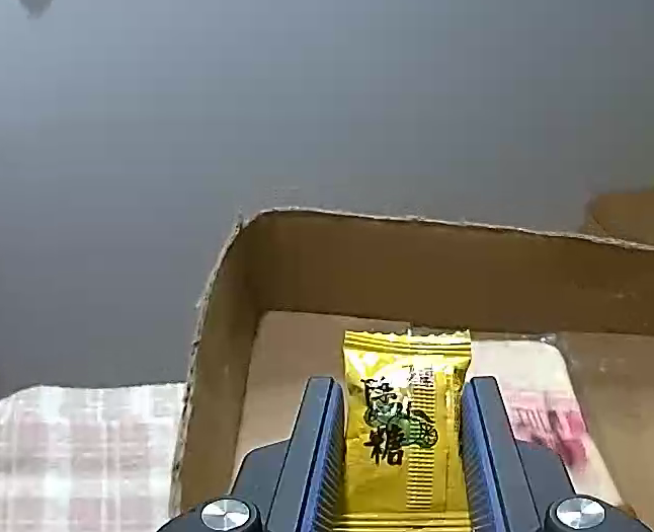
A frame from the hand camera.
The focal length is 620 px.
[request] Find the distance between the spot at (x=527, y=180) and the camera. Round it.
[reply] 82 centimetres
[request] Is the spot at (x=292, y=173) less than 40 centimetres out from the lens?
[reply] no
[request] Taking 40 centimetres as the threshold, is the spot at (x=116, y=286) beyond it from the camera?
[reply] yes
